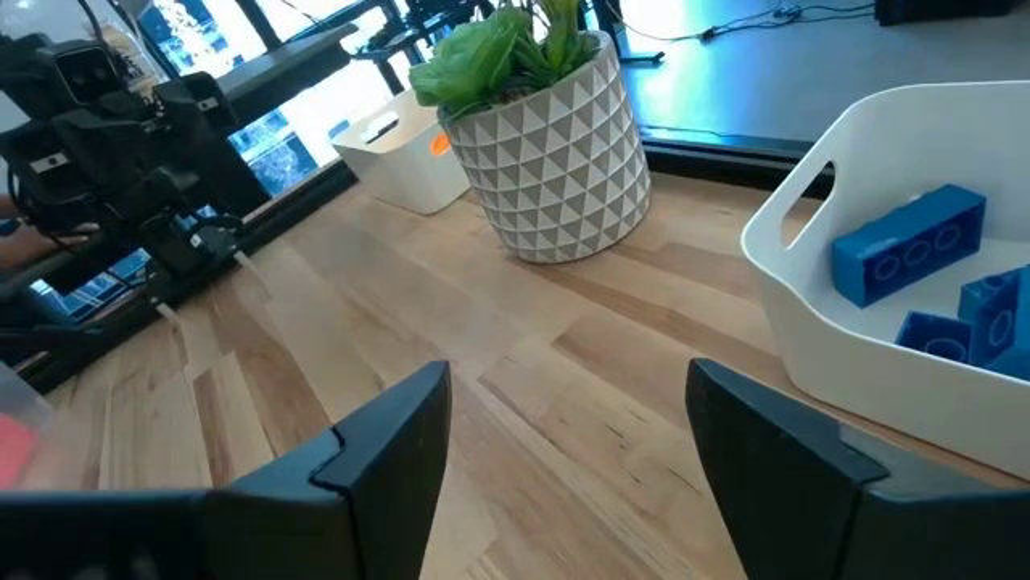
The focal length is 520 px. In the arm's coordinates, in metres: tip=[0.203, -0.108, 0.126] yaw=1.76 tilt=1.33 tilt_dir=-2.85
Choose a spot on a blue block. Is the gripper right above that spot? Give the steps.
Blue block: pixel (924, 236)
Going straight down, the gripper lands: below the picture
Gap right in the picture ≈ 0.147 m
Gap up in the picture ≈ 0.133 m
Picture right, in the arm's axes = (cos(yaw), sin(yaw)) = (cos(1.76), sin(1.76)) = (-0.188, 0.982)
Picture up, in the arm's axes = (-sin(yaw), cos(yaw)) = (-0.982, -0.188)
Move = gap right * picture right + gap up * picture up = 0.147 * (-0.188, 0.982) + 0.133 * (-0.982, -0.188) = (-0.158, 0.119) m
New position = tip + move = (0.203, -0.108) + (-0.158, 0.119) = (0.045, 0.011) m
Distance to move = sqrt((-0.158)^2 + 0.119^2) = 0.198 m
Lined up (within 0.02 m)? 0.198 >= 0.02, so no
